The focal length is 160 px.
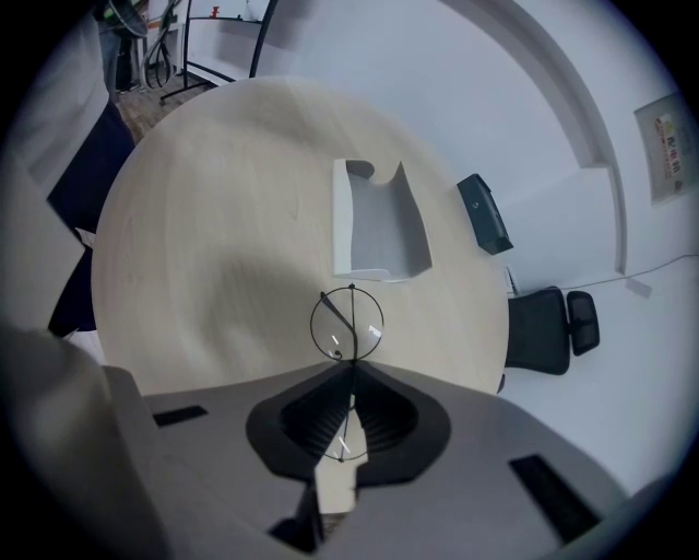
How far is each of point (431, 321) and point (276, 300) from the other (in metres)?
0.208

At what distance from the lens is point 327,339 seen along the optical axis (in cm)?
14.8

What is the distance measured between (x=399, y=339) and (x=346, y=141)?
12.78 inches

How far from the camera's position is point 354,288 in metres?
0.175

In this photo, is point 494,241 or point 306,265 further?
point 494,241

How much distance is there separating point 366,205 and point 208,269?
0.194 m

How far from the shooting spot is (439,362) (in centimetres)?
21.5

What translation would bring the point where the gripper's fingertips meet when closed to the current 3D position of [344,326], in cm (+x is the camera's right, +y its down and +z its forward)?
(0.0, -0.7, 5.3)

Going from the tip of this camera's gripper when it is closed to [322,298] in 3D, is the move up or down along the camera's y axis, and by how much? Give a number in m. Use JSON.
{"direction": "up", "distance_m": 0.036}

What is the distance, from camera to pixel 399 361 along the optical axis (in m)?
0.181

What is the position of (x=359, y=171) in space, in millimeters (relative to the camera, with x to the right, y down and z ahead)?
(12, -156, 212)

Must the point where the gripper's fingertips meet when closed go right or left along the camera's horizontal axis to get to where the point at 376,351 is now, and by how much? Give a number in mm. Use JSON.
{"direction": "right", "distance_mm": 33}

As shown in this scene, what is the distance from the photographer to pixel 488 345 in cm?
31.7

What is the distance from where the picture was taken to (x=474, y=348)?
10.92 inches

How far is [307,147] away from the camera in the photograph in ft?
0.636

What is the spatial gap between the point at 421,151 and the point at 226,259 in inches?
22.32

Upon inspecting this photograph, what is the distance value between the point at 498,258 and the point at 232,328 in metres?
0.799

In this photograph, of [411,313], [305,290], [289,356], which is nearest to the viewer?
[289,356]

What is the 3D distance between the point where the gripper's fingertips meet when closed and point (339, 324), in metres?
0.052

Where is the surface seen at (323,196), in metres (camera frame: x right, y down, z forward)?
(-0.034, -0.100, 0.185)

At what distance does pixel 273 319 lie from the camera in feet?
0.427

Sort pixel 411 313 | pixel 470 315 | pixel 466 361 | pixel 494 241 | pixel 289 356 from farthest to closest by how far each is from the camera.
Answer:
pixel 494 241
pixel 470 315
pixel 466 361
pixel 411 313
pixel 289 356

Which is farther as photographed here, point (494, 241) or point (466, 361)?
point (494, 241)

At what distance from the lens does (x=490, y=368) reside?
308mm

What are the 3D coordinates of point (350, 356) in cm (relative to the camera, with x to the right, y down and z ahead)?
(-0.2, 7.5, 15.5)

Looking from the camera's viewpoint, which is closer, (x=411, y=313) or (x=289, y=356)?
(x=289, y=356)

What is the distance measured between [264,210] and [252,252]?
0.046 m
